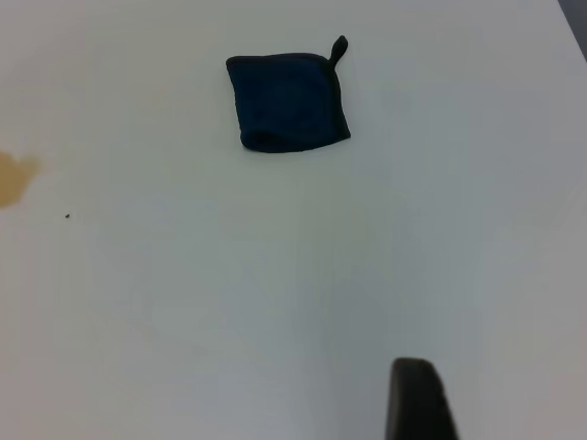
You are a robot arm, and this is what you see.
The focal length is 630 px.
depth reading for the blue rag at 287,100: 0.623 m.
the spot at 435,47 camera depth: 0.670 m.
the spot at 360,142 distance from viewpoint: 0.609 m.
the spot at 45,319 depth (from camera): 0.523 m.
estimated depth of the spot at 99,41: 0.685 m.
